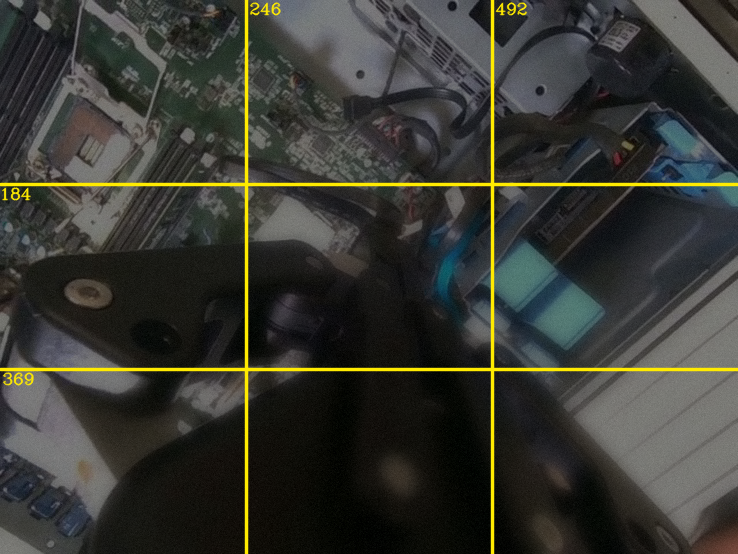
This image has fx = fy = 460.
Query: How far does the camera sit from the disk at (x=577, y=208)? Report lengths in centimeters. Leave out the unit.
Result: 19.8
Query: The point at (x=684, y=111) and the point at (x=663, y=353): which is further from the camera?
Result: point at (x=663, y=353)
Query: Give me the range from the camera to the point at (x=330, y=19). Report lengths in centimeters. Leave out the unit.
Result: 31.0
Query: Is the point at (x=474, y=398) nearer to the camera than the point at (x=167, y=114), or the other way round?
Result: point at (x=474, y=398)
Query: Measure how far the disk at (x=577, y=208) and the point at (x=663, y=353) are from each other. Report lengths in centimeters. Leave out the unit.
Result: 25.0
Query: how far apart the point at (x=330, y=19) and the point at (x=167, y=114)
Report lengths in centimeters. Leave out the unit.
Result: 13.3
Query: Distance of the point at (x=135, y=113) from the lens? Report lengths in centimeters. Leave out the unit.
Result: 31.5
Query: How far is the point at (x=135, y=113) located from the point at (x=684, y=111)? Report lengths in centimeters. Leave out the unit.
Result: 32.3
